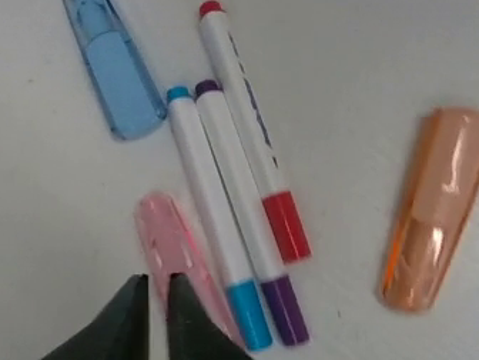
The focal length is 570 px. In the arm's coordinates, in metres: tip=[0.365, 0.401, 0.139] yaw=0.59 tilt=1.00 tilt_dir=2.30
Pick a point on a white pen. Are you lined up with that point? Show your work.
White pen: pixel (223, 136)
Going straight down, the gripper lands at: (219, 282)
Error right in the image ≈ 0.004 m
Error up in the image ≈ 0.065 m
Image right, in the arm's axes = (cos(yaw), sin(yaw)) = (cos(0.59), sin(0.59)) = (0.831, 0.556)
Image up, in the arm's axes = (-sin(yaw), cos(yaw)) = (-0.556, 0.831)
Move = error right × image right + error up × image up = 0.004 × (0.831, 0.556) + 0.065 × (-0.556, 0.831) = (-0.033, 0.056) m
Target = tip + move = (0.365, 0.401) + (-0.033, 0.056) = (0.332, 0.457) m
Length of the move = √((-0.033)² + 0.056²) = 0.065 m
Lined up (within 0.02 m)? 0.065 ≥ 0.02, so no
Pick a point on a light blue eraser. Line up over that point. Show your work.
Light blue eraser: pixel (134, 107)
Going straight down, the gripper lands at: (219, 282)
Error right in the image ≈ -0.034 m
Error up in the image ≈ 0.078 m
Image right, in the arm's axes = (cos(yaw), sin(yaw)) = (cos(0.59), sin(0.59)) = (0.831, 0.556)
Image up, in the arm's axes = (-sin(yaw), cos(yaw)) = (-0.556, 0.831)
Move = error right × image right + error up × image up = -0.034 × (0.831, 0.556) + 0.078 × (-0.556, 0.831) = (-0.072, 0.046) m
Target = tip + move = (0.365, 0.401) + (-0.072, 0.046) = (0.293, 0.447) m
Length of the move = √((-0.072)² + 0.046²) = 0.085 m
Lined up before moving (within 0.02 m)? 0.085 ≥ 0.02, so no
